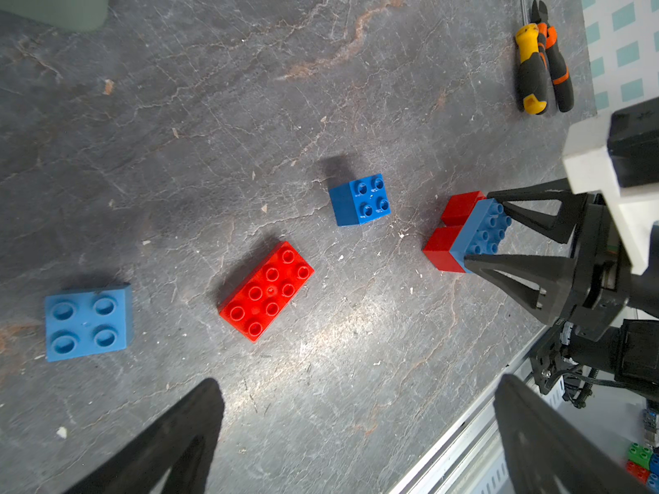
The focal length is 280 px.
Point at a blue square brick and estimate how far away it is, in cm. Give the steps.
Location: (361, 199)
Edges: (333, 209), (387, 194)
Apparent size = sqrt((387 - 333)^2 + (209 - 194)^2) = 56 px
Physical size ≈ 4.7 cm
Distance from the camera = focal length * physical size / apparent size = 280 * 4.7 / 56 = 23.5 cm
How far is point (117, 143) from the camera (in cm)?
16.9
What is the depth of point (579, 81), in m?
0.51
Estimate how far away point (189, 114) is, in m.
0.19
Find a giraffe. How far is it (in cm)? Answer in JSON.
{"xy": [442, 250], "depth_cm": 27.3}
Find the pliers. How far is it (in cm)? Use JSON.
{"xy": [556, 82], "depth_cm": 43.4}
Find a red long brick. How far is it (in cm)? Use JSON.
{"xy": [267, 291], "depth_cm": 19.7}
